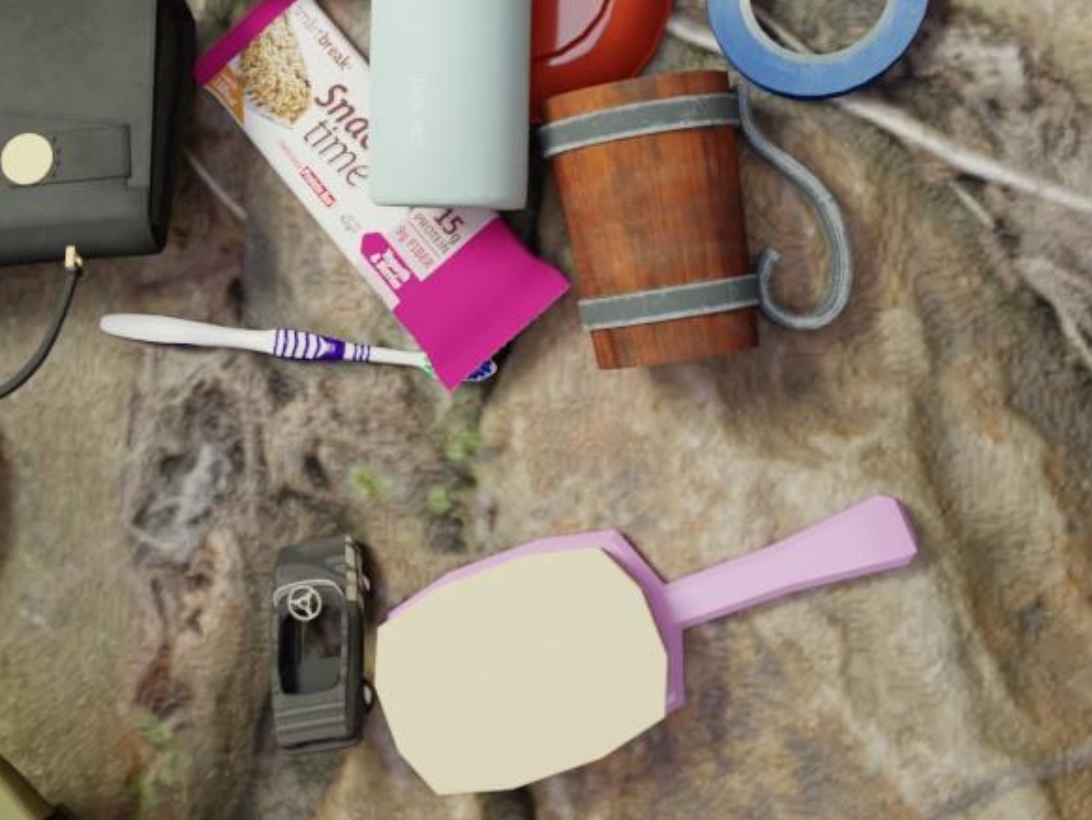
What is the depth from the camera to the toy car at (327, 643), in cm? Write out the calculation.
Opposite edges: (323, 538), (323, 750)
Real size across the line of sight ≈ 8.9 cm
Size in the image = 750 - 538 = 212 px
Focal length ≈ 1720 px
Distance from the camera = focal length · real size / size in the image = 1720 · 8.9 / 212 = 72.2 cm
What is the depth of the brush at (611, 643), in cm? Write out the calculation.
Opposite edges: (382, 711), (914, 534)
Real size across the line of sight ≈ 22.9 cm
Size in the image = √((914 - 382)² + (711 - 534)²) = 561 px
Distance from the camera = focal length · real size / size in the image = 1720 · 22.9 / 561 = 70.2 cm
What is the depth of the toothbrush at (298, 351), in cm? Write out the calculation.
Opposite edges: (98, 321), (497, 368)
Real size across the line of sight ≈ 17.9 cm
Size in the image = √((497 - 98)² + (368 - 321)²) = 402 px
Distance from the camera = focal length · real size / size in the image = 1720 · 17.9 / 402 = 76.6 cm
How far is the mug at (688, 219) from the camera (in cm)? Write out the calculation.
Opposite edges: (661, 75), (734, 352)
Real size across the line of sight ≈ 11.8 cm
Size in the image = √((734 - 661)² + (352 - 75)²) = 286 px
Distance from the camera = focal length · real size / size in the image = 1720 · 11.8 / 286 = 71.0 cm
